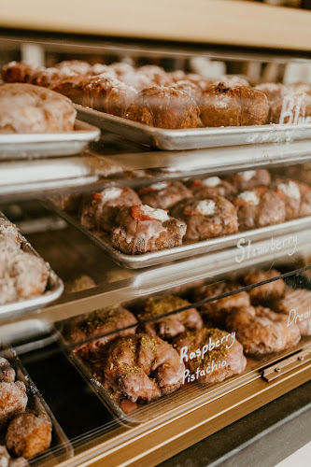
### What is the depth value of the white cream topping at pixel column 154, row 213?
83.7 centimetres or so.

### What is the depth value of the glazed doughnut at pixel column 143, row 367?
85.0 centimetres or so.

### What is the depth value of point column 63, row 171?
65.7 centimetres or so.

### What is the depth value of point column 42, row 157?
64.4 centimetres or so.

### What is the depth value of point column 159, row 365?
85.9 centimetres or so.

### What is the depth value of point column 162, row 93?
76.5 centimetres or so.

